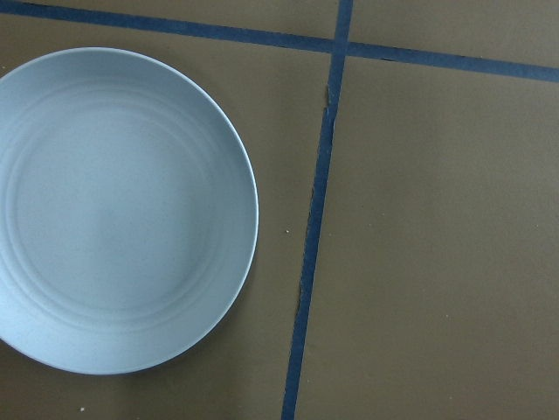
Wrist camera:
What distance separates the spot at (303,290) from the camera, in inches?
12.2 inches
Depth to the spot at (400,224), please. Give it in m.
0.305 meters
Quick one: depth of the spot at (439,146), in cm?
30.1 centimeters
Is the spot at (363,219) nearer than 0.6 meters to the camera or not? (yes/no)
yes
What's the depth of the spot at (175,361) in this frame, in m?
0.313 meters
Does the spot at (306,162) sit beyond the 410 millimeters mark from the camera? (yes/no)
no
